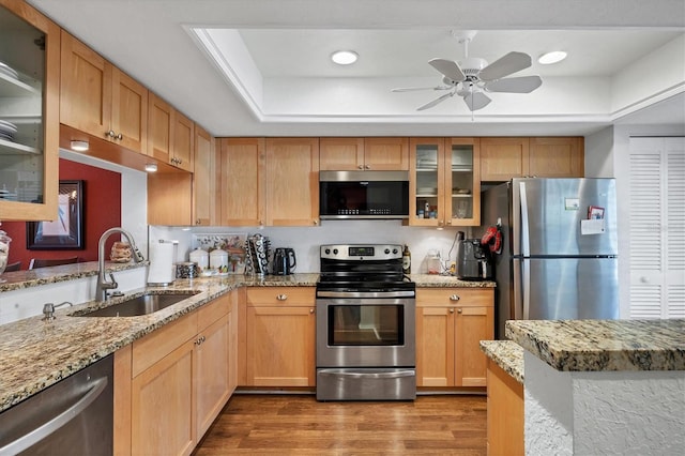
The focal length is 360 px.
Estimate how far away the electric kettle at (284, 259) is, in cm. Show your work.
Endpoints: (284, 247), (284, 275)
Physical size ~ 25.3 cm
Apparent size = 275 - 247 = 28 px
Depth = focal length * physical size / apparent size = 360 * 25.3 / 28 = 325.3 cm
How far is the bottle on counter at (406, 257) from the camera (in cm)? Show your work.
Endpoints: (407, 245), (406, 274)
Physical size ~ 27.7 cm
Apparent size = sqrt((407 - 406)**2 + (274 - 245)**2) = 29 px
Depth = focal length * physical size / apparent size = 360 * 27.7 / 29 = 343.9 cm
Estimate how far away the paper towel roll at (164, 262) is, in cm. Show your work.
Endpoints: (164, 240), (160, 286)
Physical size ~ 32.5 cm
Apparent size = sqrt((164 - 160)**2 + (286 - 240)**2) = 46 px
Depth = focal length * physical size / apparent size = 360 * 32.5 / 46 = 254.3 cm
